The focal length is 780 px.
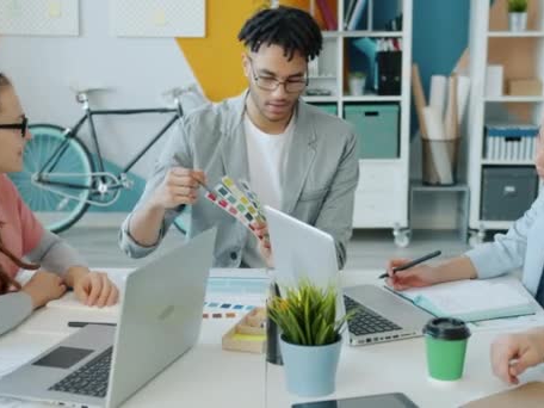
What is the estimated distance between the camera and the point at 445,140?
436 centimetres

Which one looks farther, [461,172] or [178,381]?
[461,172]

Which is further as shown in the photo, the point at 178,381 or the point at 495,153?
the point at 495,153

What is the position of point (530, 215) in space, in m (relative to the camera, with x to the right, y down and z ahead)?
(0.64, 0.03, 1.96)

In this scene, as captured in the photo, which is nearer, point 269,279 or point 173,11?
point 269,279

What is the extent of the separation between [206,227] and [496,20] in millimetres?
3071

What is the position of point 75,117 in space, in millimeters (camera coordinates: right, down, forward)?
(-1201, -529, 4775)

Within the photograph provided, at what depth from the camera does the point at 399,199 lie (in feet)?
14.6

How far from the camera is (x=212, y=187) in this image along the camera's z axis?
2.02 metres

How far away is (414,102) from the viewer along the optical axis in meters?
4.58

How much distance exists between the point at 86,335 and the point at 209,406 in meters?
0.36

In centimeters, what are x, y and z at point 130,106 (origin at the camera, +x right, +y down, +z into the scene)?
(-86, -59, 473)

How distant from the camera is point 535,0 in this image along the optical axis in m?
4.45

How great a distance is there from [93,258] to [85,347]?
290 centimetres

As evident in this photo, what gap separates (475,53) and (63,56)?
94.3 inches

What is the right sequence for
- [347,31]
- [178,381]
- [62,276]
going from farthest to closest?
[347,31]
[62,276]
[178,381]

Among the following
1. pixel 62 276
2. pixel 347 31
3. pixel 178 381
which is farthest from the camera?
pixel 347 31

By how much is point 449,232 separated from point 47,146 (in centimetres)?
251

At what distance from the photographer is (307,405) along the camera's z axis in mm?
1193

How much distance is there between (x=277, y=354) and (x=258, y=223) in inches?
20.0

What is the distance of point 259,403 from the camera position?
3.96 feet

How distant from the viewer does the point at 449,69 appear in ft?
15.2

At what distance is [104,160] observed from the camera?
483 cm
